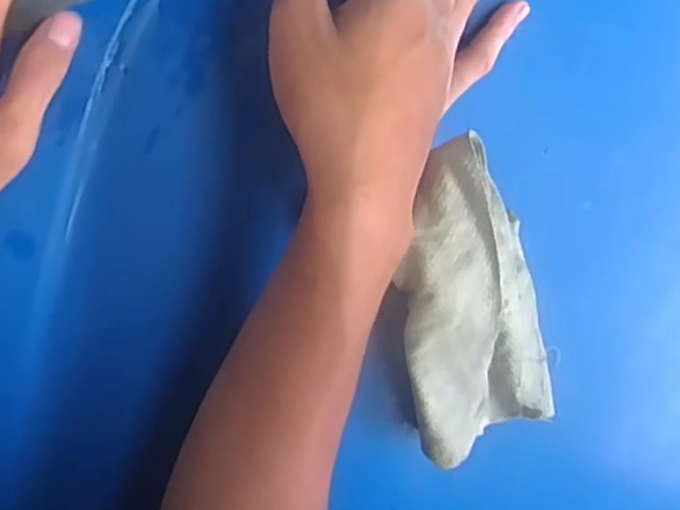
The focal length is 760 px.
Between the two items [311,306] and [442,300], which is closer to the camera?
[311,306]

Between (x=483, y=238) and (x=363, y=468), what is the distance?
0.144 m

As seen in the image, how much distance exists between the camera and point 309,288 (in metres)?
0.295

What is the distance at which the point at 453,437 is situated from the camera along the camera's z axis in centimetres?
37.4

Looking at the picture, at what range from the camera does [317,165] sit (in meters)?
0.282

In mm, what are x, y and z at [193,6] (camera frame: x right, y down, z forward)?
(-68, -116, 333)

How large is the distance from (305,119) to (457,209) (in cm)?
8.5

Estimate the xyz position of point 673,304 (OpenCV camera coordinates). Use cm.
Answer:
(17.7, 2.3, 42.3)

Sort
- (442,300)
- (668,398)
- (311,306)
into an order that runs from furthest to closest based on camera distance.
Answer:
(668,398)
(442,300)
(311,306)

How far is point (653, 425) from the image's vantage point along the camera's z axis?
1.455 ft

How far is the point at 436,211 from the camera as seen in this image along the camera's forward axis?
328 mm

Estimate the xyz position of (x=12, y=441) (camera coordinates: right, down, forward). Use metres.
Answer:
(-0.160, 0.088, 0.375)

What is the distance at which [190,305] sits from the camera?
368 millimetres

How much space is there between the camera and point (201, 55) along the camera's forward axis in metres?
0.339

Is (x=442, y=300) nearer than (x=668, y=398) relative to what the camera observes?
Yes

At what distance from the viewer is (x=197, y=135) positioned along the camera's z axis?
1.142ft

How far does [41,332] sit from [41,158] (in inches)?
3.29

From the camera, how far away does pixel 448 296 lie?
1.091 ft

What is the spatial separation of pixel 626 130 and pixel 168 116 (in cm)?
22.9

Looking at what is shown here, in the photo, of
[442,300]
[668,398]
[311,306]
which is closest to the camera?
[311,306]

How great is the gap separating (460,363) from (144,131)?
0.180 m

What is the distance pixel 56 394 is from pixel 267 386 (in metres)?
0.124
